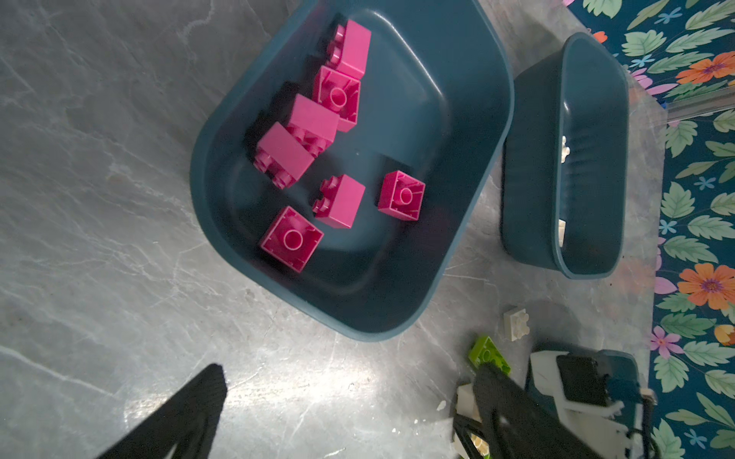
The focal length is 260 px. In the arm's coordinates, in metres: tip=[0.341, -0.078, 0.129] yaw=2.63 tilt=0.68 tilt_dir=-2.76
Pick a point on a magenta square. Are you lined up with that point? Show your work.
Magenta square: at (292, 238)
Spot straight below the gripper: (283, 309)
Gap right in the picture ≈ 0.001 m
Gap up in the picture ≈ 0.051 m
Picture right, in the arm's axes = (cos(yaw), sin(yaw)) = (cos(2.63), sin(2.63)) = (-0.872, 0.490)
Picture up, in the arm's axes = (-sin(yaw), cos(yaw)) = (-0.490, -0.872)
Move = gap right × picture right + gap up × picture up = 0.001 × (-0.872, 0.490) + 0.051 × (-0.490, -0.872) = (-0.026, -0.044) m
Goal = tip + move = (0.341, -0.078) + (-0.026, -0.044) = (0.315, -0.122) m
Length of the move = √((-0.026)² + (-0.044)²) = 0.051 m
Lined up (within 0.02 m)? 0.051 ≥ 0.02, so no
